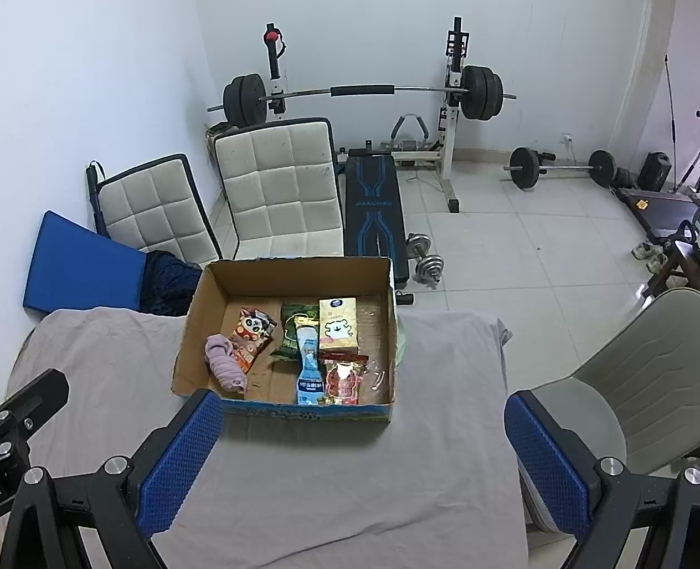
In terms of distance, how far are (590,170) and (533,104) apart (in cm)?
77.8

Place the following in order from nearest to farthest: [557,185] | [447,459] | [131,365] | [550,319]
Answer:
1. [447,459]
2. [131,365]
3. [550,319]
4. [557,185]

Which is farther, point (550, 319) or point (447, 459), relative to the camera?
point (550, 319)

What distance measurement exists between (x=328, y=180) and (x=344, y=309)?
2.141ft

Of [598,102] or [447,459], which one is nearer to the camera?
[447,459]

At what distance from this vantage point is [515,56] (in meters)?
1.547

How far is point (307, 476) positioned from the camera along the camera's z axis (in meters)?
0.443

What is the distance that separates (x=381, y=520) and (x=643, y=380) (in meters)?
0.723

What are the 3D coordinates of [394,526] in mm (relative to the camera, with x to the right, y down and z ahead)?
(58, 335, 386)

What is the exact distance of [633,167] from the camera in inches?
77.78

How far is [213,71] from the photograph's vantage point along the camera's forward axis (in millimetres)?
1672

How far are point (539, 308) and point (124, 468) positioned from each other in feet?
5.355

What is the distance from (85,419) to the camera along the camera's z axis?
48.7cm

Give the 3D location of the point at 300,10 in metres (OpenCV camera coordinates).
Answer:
(-0.290, -1.497, 1.415)

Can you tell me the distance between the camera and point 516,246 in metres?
1.673

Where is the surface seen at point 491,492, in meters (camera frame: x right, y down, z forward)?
(0.204, 0.304, 0.403)

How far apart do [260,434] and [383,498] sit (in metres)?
0.213

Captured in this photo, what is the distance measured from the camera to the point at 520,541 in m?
0.344

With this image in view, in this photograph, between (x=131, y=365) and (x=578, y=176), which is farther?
(x=578, y=176)

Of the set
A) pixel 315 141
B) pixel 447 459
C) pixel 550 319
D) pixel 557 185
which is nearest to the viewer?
pixel 447 459

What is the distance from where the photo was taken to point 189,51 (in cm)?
138.5

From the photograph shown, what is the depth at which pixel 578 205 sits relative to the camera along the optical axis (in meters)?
1.905

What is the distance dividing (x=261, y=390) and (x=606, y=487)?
54.0cm
